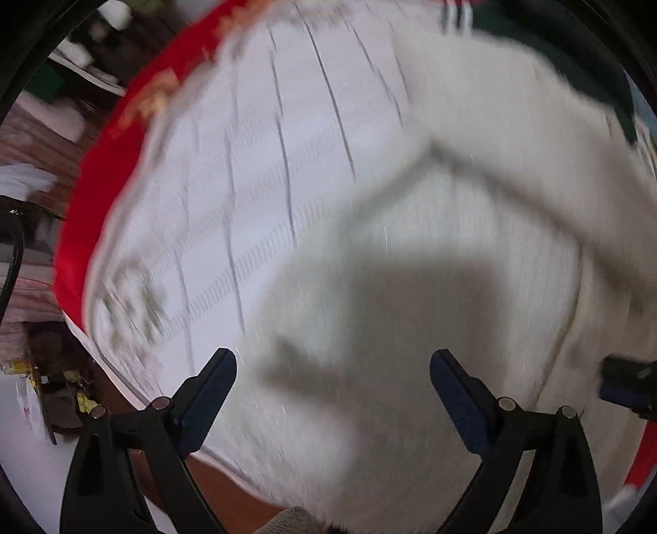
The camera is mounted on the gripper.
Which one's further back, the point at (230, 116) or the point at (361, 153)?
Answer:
point at (230, 116)
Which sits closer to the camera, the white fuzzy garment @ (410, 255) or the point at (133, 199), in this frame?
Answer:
white fuzzy garment @ (410, 255)
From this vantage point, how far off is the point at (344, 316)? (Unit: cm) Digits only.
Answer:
18.2
